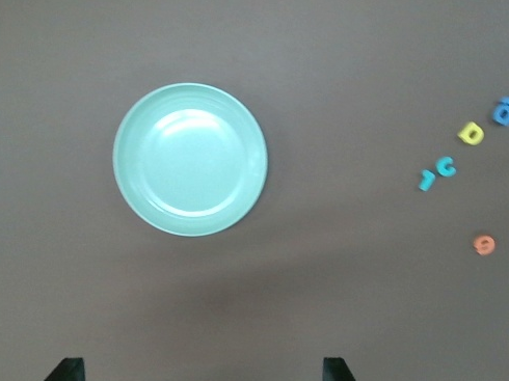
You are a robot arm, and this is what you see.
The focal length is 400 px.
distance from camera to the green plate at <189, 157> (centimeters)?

Around 53.9 centimeters

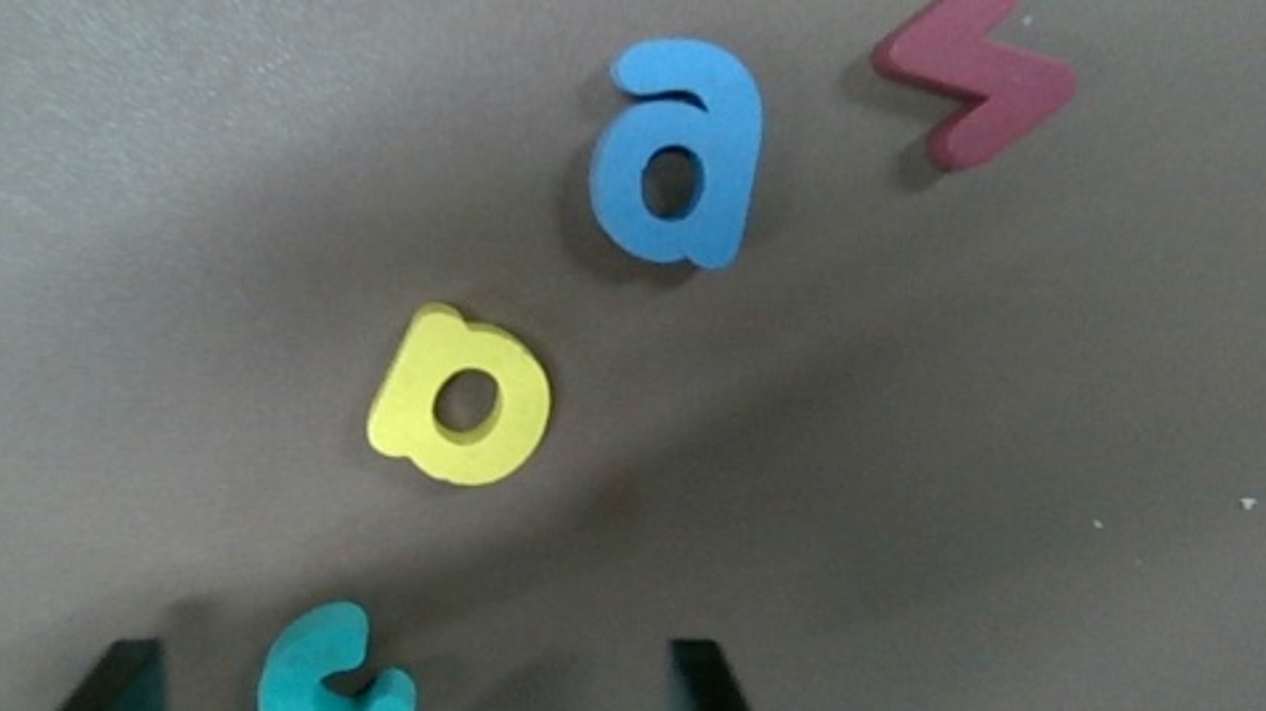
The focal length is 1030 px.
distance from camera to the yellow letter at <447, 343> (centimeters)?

Around 15.9 centimeters

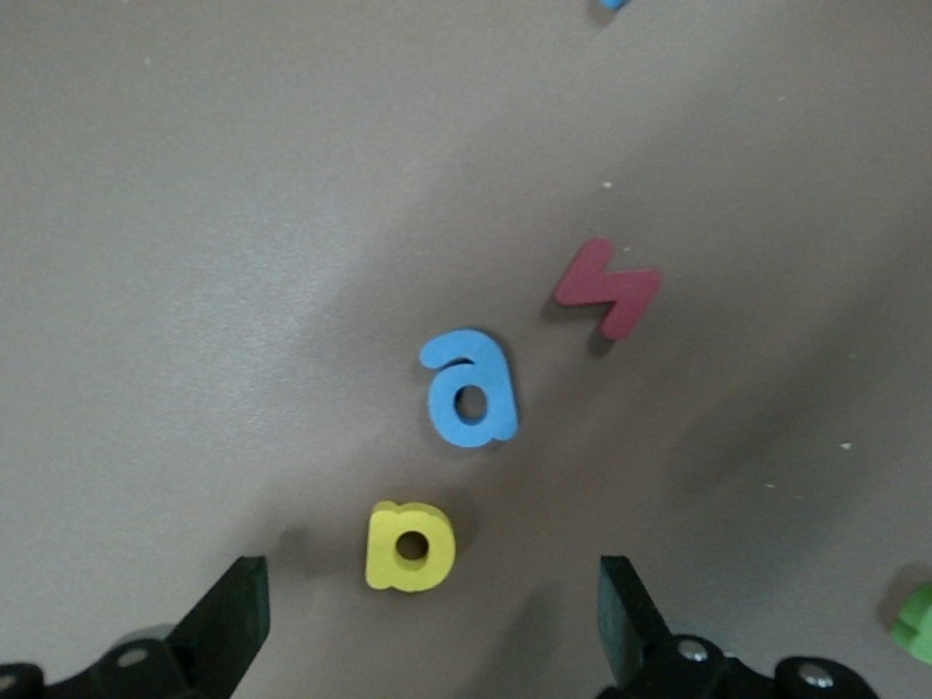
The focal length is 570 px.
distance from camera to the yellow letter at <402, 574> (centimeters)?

Around 16.6 centimeters

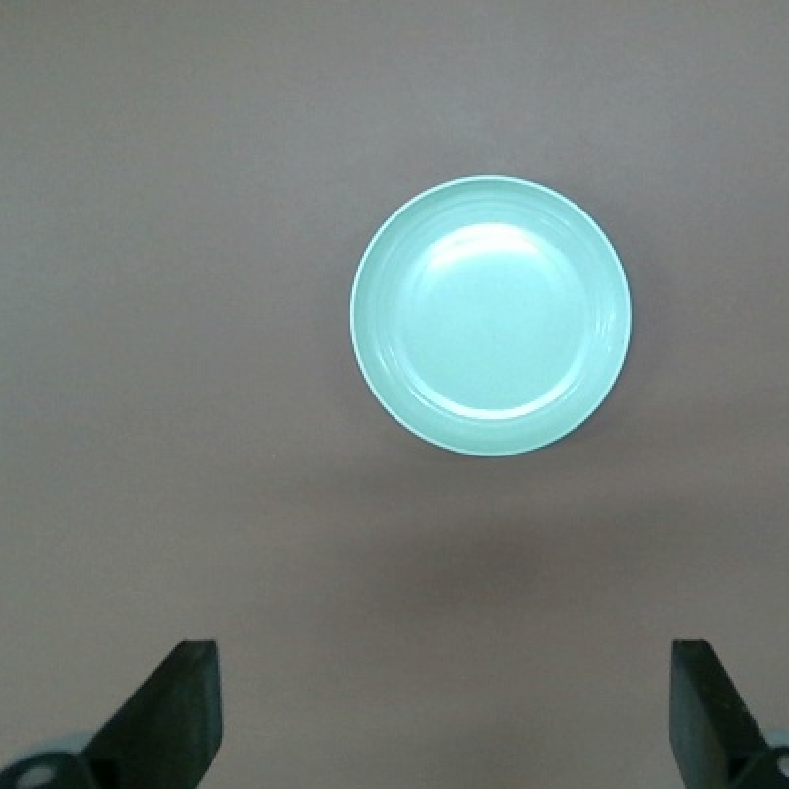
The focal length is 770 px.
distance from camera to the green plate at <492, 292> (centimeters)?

Around 55.5 centimeters

